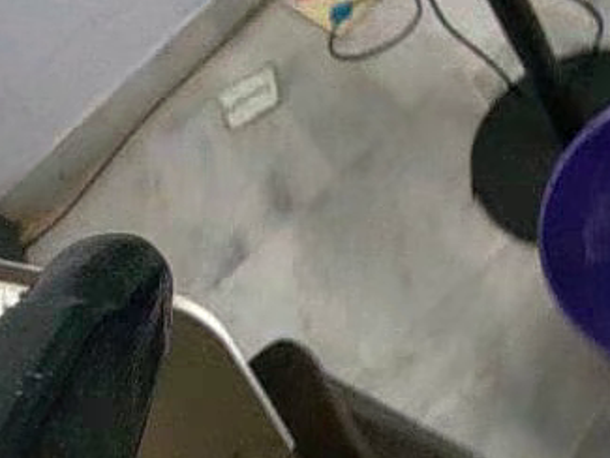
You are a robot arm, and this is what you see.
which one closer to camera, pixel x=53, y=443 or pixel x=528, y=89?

pixel x=53, y=443

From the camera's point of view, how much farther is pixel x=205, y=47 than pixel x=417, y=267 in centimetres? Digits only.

36.8

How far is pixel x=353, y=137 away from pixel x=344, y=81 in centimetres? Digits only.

12.0

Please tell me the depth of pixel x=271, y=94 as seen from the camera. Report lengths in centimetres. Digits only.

132.4

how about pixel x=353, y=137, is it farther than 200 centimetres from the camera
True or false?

false

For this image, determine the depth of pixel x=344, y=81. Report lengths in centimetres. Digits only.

124.7

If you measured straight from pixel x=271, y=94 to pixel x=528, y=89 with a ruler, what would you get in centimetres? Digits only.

47.1

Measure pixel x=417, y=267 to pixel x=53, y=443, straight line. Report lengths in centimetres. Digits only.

96.5

